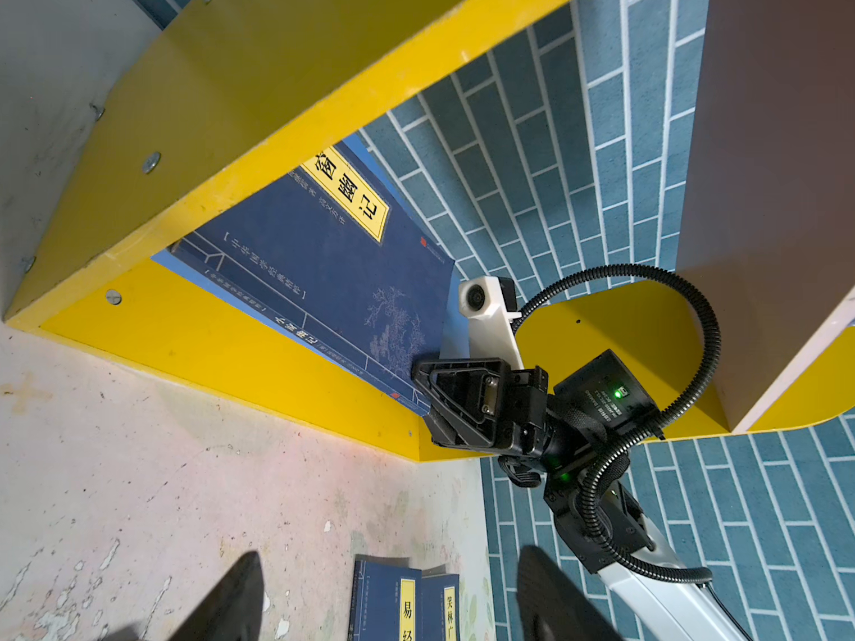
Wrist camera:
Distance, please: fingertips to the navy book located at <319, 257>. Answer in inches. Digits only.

6.5

